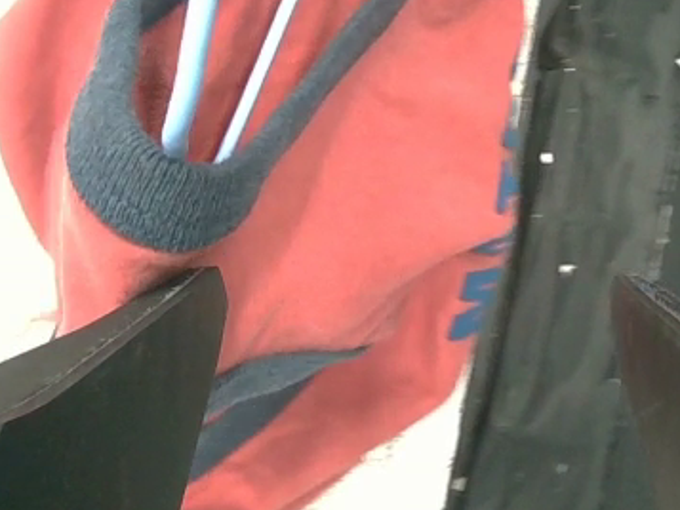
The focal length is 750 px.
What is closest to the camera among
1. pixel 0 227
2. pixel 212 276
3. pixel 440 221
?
pixel 212 276

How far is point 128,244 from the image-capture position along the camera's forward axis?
0.13 metres

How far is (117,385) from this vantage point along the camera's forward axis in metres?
0.11

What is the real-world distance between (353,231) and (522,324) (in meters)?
0.14

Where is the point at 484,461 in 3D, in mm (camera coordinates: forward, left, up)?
(336, -65, -92)

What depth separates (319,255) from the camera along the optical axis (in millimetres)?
217

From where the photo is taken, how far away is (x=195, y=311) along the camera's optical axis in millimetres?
139

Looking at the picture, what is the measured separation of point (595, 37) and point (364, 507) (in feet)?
0.77

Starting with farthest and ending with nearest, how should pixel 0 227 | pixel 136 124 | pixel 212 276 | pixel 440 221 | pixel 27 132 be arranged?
pixel 0 227
pixel 27 132
pixel 440 221
pixel 212 276
pixel 136 124

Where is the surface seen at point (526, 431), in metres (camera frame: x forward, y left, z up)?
(0.336, -0.085, -0.079)

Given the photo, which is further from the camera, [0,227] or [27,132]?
[0,227]

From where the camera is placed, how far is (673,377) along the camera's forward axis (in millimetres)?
110

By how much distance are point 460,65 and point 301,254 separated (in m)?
0.08

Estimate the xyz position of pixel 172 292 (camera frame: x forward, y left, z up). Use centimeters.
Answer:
(13.3, 2.8, -0.6)

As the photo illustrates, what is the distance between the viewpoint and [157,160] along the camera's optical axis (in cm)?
12.8

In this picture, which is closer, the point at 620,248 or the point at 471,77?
the point at 471,77

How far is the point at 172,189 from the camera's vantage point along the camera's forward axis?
0.427 ft

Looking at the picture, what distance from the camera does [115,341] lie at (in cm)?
10.9

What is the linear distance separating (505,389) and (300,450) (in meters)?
0.10

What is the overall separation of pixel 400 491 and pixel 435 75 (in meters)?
0.19

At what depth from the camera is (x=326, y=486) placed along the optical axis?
0.31 meters

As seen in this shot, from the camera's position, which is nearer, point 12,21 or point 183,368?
point 183,368

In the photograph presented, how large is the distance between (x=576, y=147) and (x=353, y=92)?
155mm
